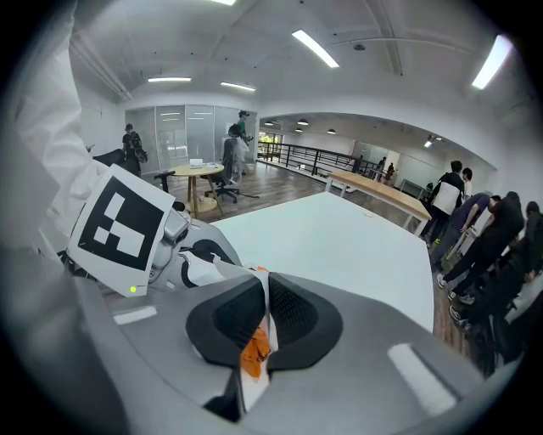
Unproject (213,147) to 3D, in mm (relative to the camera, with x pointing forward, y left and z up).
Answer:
(4175, 2199, 2436)

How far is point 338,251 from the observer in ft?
1.07

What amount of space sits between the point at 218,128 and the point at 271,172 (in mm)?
2581

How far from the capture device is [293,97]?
10.314ft

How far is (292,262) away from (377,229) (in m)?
0.41

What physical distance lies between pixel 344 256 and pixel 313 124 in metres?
6.00

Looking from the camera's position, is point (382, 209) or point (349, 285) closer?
point (349, 285)

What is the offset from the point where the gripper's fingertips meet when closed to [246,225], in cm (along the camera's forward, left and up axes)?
(27.4, 7.3, 1.5)

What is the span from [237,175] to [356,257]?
188.7 centimetres

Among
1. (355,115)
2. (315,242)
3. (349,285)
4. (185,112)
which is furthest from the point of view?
(185,112)

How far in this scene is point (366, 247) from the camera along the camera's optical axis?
33.9 centimetres

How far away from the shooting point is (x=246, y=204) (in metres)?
2.04

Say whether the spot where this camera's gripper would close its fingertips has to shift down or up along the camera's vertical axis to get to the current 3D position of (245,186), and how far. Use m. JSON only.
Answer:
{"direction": "up", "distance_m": 0.634}

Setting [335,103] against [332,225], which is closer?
[332,225]

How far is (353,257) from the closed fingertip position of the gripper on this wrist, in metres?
0.31

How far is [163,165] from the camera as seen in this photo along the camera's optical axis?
3.52 meters

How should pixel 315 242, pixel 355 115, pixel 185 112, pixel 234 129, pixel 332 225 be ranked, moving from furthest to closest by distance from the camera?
pixel 185 112, pixel 355 115, pixel 234 129, pixel 332 225, pixel 315 242

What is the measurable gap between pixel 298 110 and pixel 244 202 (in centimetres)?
342.4

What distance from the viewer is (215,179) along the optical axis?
5.950 ft

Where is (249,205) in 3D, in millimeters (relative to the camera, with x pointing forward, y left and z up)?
(2020, 380, 127)

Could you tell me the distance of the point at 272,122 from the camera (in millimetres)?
4578

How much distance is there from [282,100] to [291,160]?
2.11 meters

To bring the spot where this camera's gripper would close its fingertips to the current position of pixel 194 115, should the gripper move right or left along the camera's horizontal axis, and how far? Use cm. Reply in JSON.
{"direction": "left", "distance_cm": 257.0}

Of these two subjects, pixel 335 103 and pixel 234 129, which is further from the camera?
pixel 335 103

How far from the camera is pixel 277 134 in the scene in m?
4.67

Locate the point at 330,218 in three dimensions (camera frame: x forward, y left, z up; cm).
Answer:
(47.1, -22.5, -2.2)

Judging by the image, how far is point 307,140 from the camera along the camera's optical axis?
4.81m
